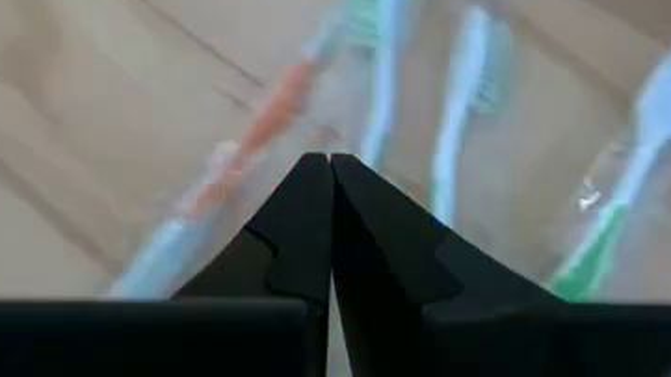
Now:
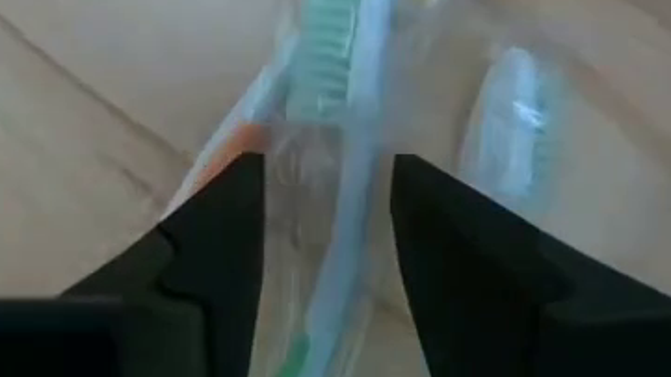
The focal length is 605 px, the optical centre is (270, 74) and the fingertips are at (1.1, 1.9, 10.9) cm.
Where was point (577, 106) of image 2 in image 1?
[520, 45]
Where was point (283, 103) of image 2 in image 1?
[335, 42]
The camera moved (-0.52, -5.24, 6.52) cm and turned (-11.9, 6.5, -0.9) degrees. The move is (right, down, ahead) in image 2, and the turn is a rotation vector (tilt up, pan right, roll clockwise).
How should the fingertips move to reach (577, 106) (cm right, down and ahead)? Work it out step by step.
In image 1: (520, 45)
Lens distortion: small
With the camera's turn undone = (520, 45) rotated by (11.9, -6.5, 0.9) degrees = (450, -77)
Parallax in y = -77 - 106 = -183 px
Pixels from centre = -77 - 74 = -151 px
Depth = (focal length * move down - pixels from centre * move ahead) / parallax = (605 * (-5.24) - (-151) * 6.52) / (-183) = (-3170.2 - (-984.52)) / (-183) = -2185.68 / (-183) = 11.9 cm
Right of the camera = (x - centre x) * depth / focal length = (577 - 270) * 11.9 / 605 = 6.0 cm
Down from the camera = (y - centre y) * depth / focal length = (106 - 74) * 11.9 / 605 = 0.6 cm
Offset = (right, down, depth) - fingertips = (6.0, 0.6, 11.9) - (1.1, 1.9, 10.9) = (4.9, -1.3, 1.0) cm
Between the fingers? no
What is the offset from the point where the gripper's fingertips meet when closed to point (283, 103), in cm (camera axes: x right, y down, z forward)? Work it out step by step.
In image 1: (335, 42)
Lens distortion: small
With the camera's turn undone = (335, 42) rotated by (11.9, -6.5, 0.9) degrees = (268, -86)
Parallax in y = -86 - 103 = -189 px
Pixels from centre = -86 - 74 = -160 px
Depth = (focal length * move down - pixels from centre * move ahead) / parallax = (605 * (-5.24) - (-160) * 6.52) / (-189) = (-3170.2 - (-1043.2)) / (-189) = -2127 / (-189) = 11.3 cm
Right of the camera = (x - centre x) * depth / focal length = (283 - 270) * 11.3 / 605 = 0.2 cm
Down from the camera = (y - centre y) * depth / focal length = (103 - 74) * 11.3 / 605 = 0.5 cm
Offset = (right, down, depth) - fingertips = (0.2, 0.5, 11.3) - (1.1, 1.9, 10.9) = (-0.9, -1.4, 0.4) cm
Between the fingers? maybe
